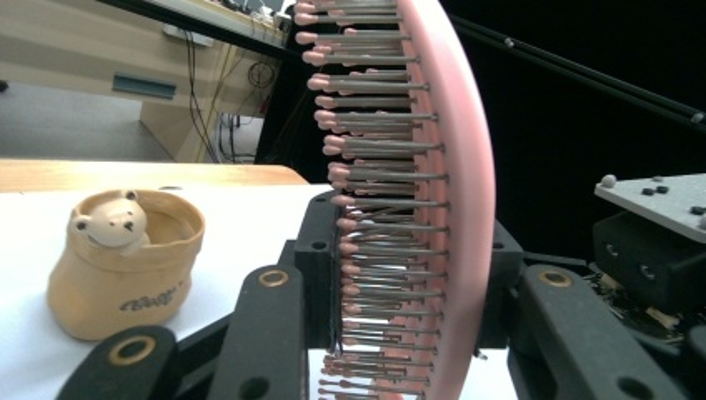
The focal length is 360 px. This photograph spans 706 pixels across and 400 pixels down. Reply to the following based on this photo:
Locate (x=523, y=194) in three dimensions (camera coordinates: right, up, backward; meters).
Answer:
(0.502, 0.018, -1.064)

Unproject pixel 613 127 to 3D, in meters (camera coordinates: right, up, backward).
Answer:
(0.656, 0.183, -0.904)

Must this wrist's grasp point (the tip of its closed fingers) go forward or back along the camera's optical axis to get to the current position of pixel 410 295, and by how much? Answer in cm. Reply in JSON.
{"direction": "back", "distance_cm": 3.1}

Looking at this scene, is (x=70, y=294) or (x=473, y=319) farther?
(x=70, y=294)

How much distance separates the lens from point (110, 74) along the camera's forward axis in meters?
1.239

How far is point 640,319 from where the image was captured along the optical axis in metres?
0.164

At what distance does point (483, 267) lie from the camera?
0.073m

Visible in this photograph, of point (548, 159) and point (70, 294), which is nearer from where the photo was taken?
point (70, 294)

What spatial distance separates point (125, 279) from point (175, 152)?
1.690m

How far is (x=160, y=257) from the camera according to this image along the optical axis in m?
0.225

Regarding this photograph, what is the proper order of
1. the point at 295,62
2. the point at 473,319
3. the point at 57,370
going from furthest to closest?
1. the point at 295,62
2. the point at 57,370
3. the point at 473,319

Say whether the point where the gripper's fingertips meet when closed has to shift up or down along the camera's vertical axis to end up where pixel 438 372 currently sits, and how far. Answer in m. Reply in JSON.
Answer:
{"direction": "down", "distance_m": 0.031}

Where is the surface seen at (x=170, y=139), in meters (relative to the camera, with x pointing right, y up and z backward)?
(-0.885, 0.296, -1.742)

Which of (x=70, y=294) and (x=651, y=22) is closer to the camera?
(x=70, y=294)

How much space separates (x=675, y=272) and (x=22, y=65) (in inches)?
59.89

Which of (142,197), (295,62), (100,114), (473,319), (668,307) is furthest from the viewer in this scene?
(100,114)

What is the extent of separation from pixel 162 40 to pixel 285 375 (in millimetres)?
1533

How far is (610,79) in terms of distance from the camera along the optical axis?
0.892 meters

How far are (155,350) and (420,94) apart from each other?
70 mm

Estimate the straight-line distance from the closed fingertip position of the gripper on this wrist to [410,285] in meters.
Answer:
0.031

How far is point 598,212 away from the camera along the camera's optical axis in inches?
37.31

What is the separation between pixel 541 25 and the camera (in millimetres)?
987

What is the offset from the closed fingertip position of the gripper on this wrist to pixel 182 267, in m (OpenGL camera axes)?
(-0.126, -0.038, -0.132)

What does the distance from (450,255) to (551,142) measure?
1.080 metres

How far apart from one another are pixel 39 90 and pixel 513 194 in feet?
7.130

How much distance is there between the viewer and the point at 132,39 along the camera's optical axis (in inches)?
48.12

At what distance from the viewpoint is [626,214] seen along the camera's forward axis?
0.574 feet
